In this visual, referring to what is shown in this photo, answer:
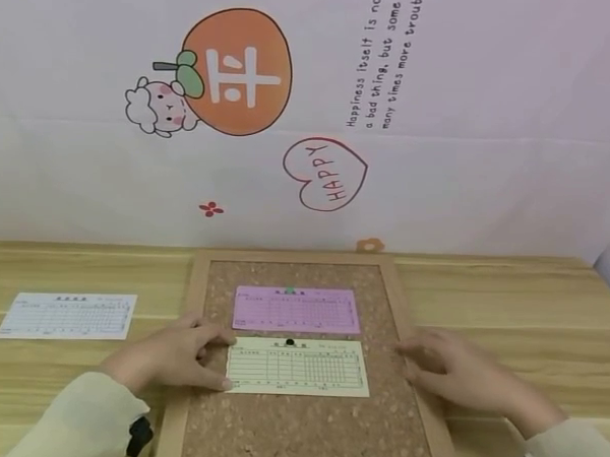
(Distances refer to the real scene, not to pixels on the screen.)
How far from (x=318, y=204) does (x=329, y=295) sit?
142 millimetres

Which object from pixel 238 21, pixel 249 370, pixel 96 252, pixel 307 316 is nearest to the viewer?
pixel 238 21

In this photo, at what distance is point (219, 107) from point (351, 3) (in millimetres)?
188

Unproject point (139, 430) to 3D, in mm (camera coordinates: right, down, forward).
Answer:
(-147, 201, 417)

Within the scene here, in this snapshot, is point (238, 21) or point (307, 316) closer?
point (238, 21)

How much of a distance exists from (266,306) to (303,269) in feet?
0.328

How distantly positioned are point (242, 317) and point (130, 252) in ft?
0.773

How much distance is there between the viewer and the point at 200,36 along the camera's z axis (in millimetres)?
507

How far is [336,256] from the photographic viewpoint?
743 mm

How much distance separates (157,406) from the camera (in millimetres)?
505

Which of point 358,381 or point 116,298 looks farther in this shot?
point 116,298

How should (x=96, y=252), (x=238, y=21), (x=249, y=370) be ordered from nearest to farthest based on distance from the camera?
1. (x=238, y=21)
2. (x=249, y=370)
3. (x=96, y=252)

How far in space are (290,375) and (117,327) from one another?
0.772 ft

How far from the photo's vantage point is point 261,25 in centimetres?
50.2

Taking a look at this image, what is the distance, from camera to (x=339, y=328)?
619 mm

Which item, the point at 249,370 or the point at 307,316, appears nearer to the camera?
the point at 249,370

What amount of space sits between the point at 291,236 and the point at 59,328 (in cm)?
35.3

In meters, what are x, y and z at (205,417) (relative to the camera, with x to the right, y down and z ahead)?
(-0.105, 0.223, 0.499)

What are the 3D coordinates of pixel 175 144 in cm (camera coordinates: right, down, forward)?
(-16.5, -11.9, 60.6)

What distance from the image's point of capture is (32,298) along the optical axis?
63.0 centimetres

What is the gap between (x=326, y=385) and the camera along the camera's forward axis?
0.548 meters

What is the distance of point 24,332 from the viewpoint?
583 mm

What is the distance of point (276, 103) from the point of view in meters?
0.569
